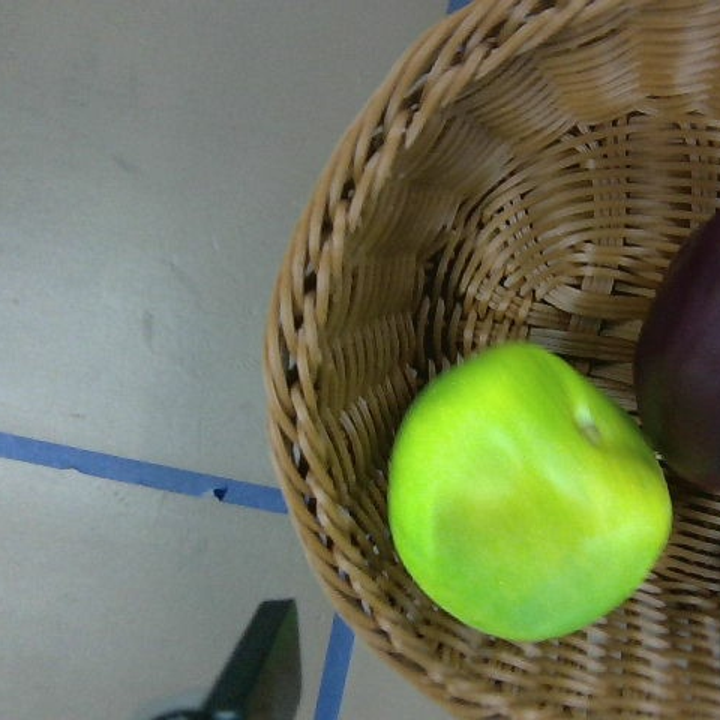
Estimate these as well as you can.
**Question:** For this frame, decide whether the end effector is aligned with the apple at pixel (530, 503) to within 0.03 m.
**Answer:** Yes.

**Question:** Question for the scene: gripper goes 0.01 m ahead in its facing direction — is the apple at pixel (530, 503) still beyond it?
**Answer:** Yes.

